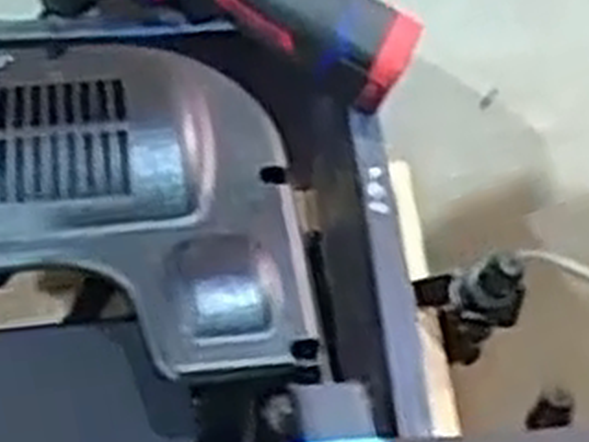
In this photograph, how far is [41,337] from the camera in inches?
18.62

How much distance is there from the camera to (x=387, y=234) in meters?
0.733

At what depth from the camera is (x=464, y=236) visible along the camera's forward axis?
104.1 centimetres

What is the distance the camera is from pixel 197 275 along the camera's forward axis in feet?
1.511

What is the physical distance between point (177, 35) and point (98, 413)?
0.366 metres

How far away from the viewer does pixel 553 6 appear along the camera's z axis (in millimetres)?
909

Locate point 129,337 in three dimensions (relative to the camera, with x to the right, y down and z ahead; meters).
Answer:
(-0.058, 0.041, 0.477)

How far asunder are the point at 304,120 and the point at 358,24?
0.181 m

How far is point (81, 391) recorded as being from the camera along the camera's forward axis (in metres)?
0.482

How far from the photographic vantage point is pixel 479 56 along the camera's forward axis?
927 mm

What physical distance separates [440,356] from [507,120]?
0.233 m

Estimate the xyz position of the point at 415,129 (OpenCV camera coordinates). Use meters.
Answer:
(0.087, -0.066, 0.964)

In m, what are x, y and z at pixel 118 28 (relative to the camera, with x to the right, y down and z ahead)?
(-0.105, -0.115, 0.806)

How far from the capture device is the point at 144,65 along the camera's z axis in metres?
0.514

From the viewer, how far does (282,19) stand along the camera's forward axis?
0.732 m

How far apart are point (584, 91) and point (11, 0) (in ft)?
1.343
